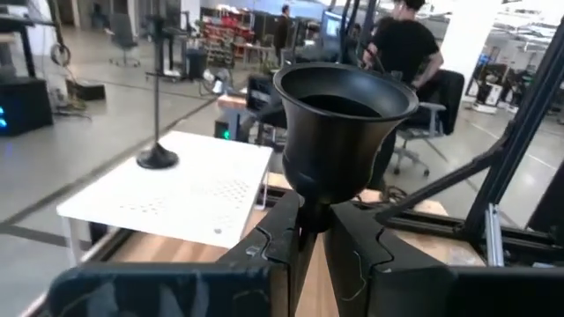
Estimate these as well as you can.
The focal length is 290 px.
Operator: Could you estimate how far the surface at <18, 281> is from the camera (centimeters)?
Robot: 136.9 centimeters.
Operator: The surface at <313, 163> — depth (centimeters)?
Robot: 7.7 centimeters.
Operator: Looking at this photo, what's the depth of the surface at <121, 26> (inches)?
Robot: 188.7 inches.
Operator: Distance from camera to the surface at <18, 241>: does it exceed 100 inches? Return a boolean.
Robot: False
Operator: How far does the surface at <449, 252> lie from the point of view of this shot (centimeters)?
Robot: 63.2 centimeters.
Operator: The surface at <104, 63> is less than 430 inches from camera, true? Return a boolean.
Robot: True
